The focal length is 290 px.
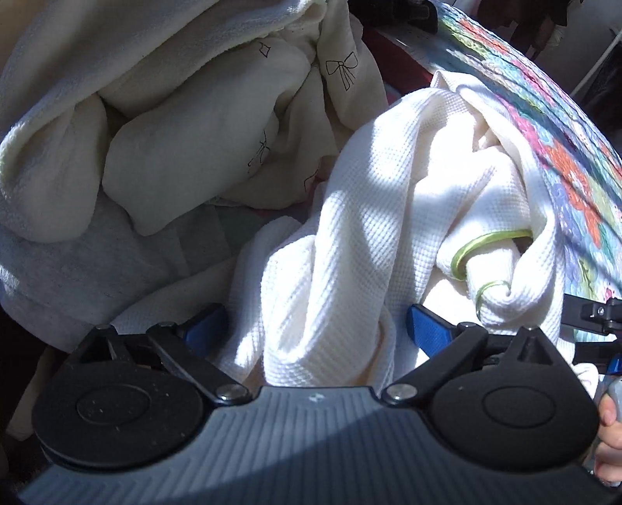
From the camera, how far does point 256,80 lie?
13.1 cm

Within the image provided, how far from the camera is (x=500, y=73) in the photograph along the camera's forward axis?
1.353 feet

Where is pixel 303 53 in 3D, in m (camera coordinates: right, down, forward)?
(-0.008, -0.120, 0.159)

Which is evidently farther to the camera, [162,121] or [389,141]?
[389,141]

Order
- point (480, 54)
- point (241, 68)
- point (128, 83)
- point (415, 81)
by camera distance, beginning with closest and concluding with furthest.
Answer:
point (128, 83) < point (241, 68) < point (415, 81) < point (480, 54)

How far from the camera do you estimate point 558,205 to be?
0.888 ft

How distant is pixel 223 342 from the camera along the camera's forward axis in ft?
0.39

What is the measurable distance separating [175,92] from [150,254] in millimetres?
80

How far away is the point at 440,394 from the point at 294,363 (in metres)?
0.05

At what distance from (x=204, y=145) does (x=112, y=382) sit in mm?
107

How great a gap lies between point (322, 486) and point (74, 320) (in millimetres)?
112

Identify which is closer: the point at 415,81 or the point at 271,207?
the point at 271,207

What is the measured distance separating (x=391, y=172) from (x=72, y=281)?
0.15 m

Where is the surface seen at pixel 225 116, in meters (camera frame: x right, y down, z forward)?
(-0.043, -0.060, 0.126)

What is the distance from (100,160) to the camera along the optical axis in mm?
97

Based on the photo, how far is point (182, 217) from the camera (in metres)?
0.15

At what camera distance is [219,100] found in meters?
0.12

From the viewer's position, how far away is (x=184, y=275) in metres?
0.14

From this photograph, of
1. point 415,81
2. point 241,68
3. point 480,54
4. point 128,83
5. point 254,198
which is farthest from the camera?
point 480,54

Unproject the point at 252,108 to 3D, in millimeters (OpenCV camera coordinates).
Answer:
(-33, -69, 136)

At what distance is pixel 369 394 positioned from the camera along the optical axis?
0.201 feet

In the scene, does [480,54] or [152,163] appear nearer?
[152,163]

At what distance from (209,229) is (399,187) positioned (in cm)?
11.0
